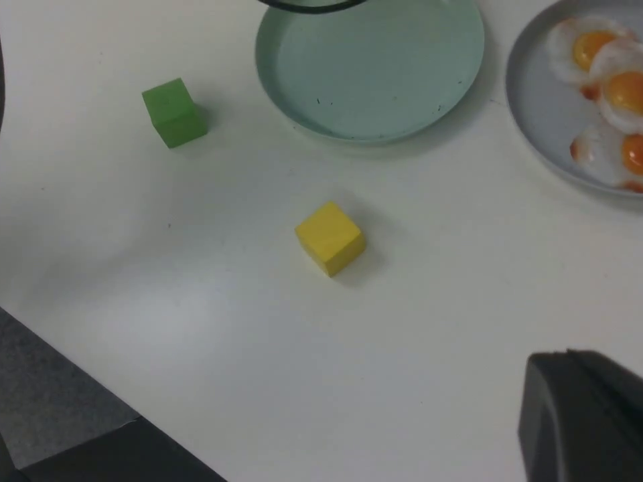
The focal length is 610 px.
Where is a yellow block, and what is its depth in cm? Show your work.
Location: (330, 236)
Endpoints: (312, 215), (350, 261)
Size in pixels = sqrt((350 - 312)**2 + (261 - 215)**2) = 60 px
Actual size ~ 4.4 cm
Distance = focal length * actual size / size in pixels = 610 * 4.4 / 60 = 44.7 cm
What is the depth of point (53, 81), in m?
0.546
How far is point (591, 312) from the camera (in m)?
0.423
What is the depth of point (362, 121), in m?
0.494
